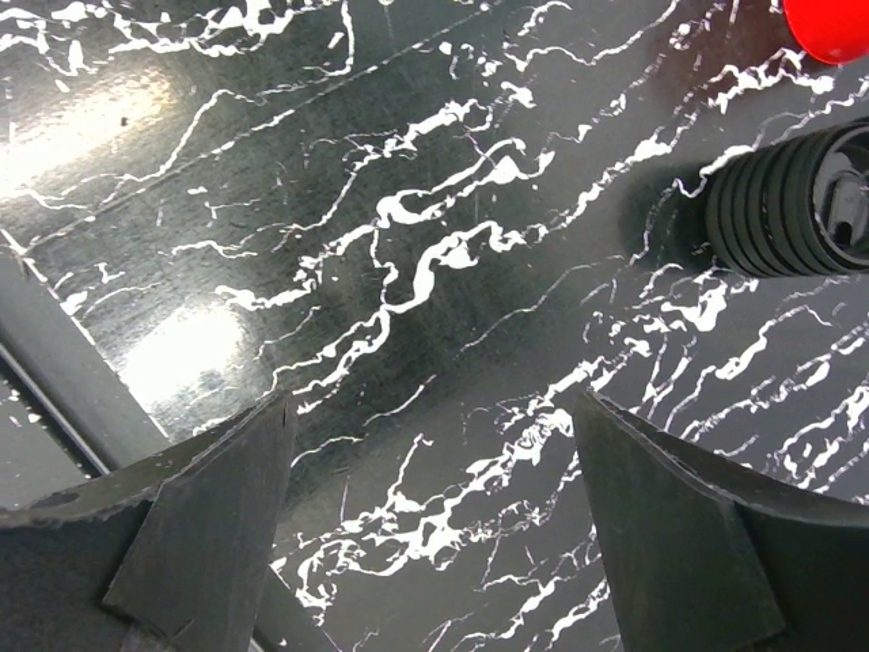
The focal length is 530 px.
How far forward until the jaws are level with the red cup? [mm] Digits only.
317

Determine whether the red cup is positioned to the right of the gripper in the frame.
yes

